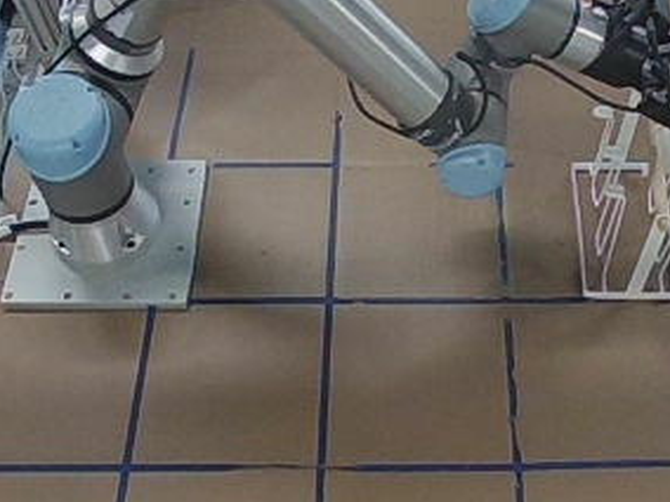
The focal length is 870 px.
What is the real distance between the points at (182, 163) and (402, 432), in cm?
53.9
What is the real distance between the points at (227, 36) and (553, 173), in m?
0.596
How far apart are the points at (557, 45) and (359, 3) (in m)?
0.260
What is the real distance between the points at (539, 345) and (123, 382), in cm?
54.2
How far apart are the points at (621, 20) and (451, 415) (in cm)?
50.8
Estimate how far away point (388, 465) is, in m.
1.062
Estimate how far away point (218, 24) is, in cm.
145.2
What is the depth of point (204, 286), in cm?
119.4
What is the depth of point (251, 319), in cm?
116.9
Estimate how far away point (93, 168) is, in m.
1.056
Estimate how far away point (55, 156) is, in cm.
102.1
